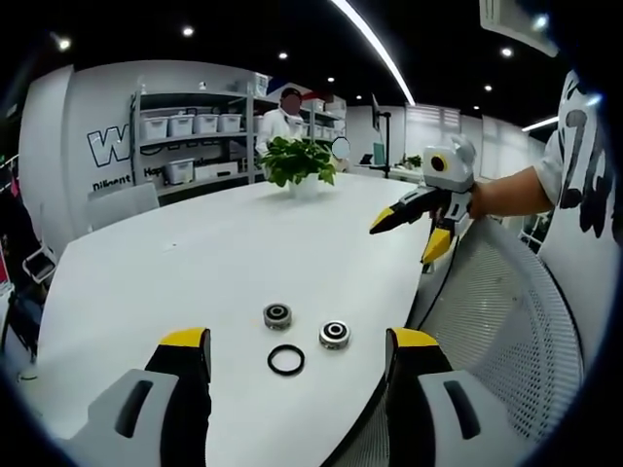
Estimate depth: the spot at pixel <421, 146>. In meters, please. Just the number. 4.386
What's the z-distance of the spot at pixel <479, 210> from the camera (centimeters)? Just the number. 24.2
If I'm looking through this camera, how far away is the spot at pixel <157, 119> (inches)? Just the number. 53.6
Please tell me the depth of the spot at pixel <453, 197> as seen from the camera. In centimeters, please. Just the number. 22.7
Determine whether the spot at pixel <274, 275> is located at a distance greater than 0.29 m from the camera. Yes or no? yes
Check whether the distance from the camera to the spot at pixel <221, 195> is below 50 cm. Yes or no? no
